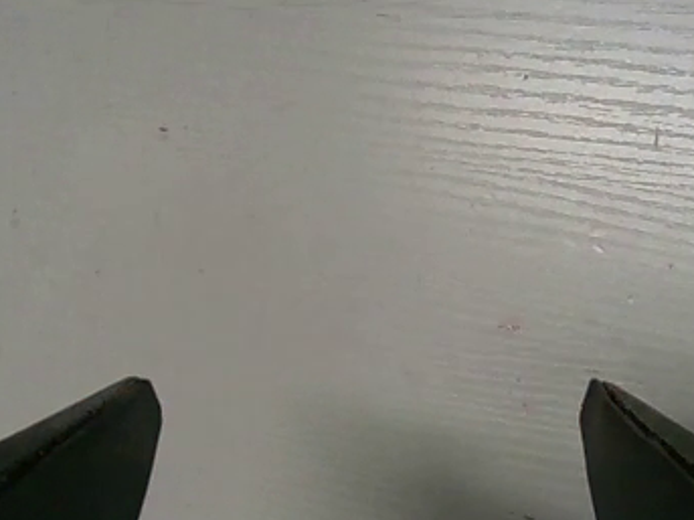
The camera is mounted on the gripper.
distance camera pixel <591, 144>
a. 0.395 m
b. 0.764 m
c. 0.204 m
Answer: c
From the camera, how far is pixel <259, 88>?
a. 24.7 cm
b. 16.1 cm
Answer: a
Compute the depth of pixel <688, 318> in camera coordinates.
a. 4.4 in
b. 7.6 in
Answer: b
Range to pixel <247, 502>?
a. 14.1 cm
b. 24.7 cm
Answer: b
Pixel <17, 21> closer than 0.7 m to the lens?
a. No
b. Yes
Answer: b
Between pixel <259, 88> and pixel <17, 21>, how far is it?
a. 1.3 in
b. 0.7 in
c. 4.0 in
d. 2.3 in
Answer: c
